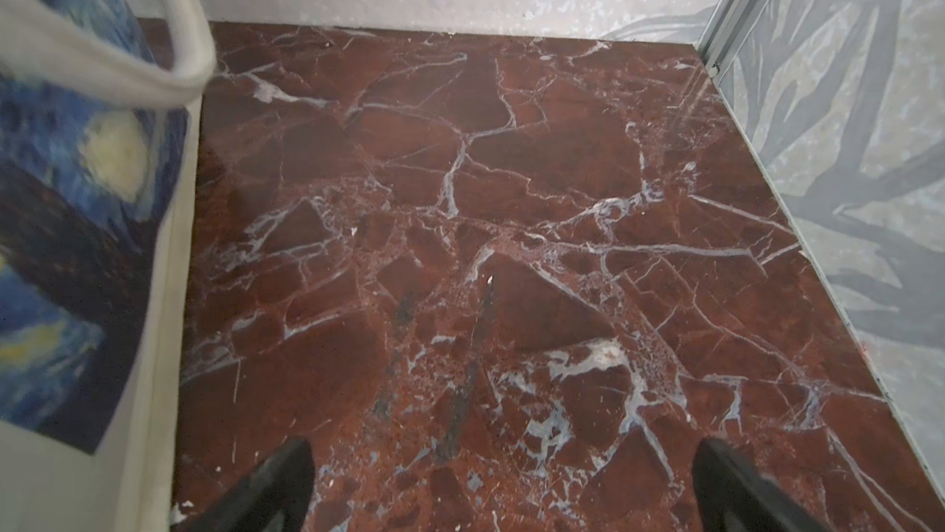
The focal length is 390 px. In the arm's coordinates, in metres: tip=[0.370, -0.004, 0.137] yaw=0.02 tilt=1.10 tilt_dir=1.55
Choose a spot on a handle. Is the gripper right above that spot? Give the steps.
Handle: at (67, 62)
Going straight down, the gripper lands at: (483, 499)
Offset right in the image ≈ -0.118 m
Offset up in the image ≈ 0.076 m
Image right, in the arm's axes = (cos(yaw), sin(yaw)) = (cos(0.02), sin(0.02)) = (1.000, 0.020)
Image up, in the arm's axes = (-sin(yaw), cos(yaw)) = (-0.020, 1.000)
Move = offset right × image right + offset up × image up = -0.118 × (1.000, 0.020) + 0.076 × (-0.020, 1.000) = (-0.120, 0.074) m
Target = tip + move = (0.370, -0.004) + (-0.120, 0.074) = (0.250, 0.070) m
Length of the move = √((-0.120)² + 0.074²) = 0.141 m
Lined up (within 0.02 m)? 0.141 ≥ 0.02, so no
